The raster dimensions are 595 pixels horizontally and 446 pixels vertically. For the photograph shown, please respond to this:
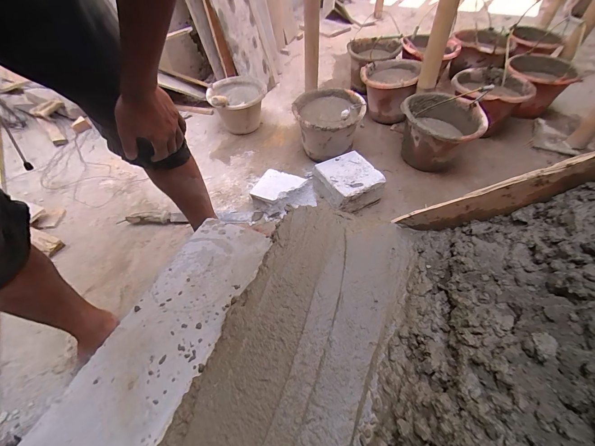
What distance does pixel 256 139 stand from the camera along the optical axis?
134.7 centimetres

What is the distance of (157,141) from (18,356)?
665 millimetres

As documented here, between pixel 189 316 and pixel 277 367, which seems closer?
pixel 277 367

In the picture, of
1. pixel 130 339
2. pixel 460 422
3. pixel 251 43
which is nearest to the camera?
pixel 460 422

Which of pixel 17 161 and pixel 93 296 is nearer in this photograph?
pixel 93 296

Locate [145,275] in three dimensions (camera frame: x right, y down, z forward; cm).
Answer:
(-45.4, 15.7, 87.7)

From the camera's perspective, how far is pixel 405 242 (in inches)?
25.53

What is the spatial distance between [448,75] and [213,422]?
2.148 m

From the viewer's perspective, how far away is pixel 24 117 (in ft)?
4.913

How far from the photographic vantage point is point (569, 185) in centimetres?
49.1

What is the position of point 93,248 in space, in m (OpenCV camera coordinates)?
(-0.658, 0.081, 0.944)

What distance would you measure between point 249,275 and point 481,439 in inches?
18.12

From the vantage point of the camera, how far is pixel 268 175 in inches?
41.90

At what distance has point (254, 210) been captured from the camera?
104.0cm

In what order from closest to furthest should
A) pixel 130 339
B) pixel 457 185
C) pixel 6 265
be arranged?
1. pixel 6 265
2. pixel 130 339
3. pixel 457 185

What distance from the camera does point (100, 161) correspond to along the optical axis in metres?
1.224

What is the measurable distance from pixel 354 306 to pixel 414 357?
127mm

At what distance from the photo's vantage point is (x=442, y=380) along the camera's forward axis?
405 mm

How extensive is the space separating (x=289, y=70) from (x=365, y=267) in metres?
1.811

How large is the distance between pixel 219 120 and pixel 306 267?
112.4cm

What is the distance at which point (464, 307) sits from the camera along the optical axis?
45.2 centimetres

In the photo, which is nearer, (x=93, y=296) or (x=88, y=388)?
(x=88, y=388)

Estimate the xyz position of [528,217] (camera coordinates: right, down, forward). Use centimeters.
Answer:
(40.3, -1.0, 51.1)
